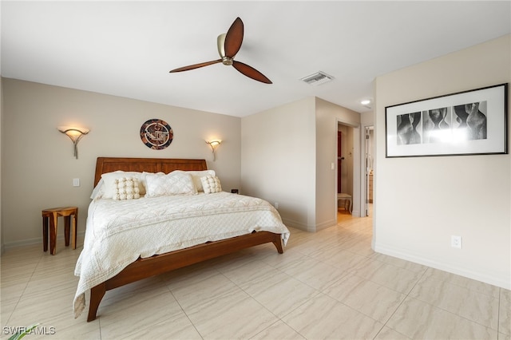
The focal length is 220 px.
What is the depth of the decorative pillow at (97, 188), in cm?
337.4
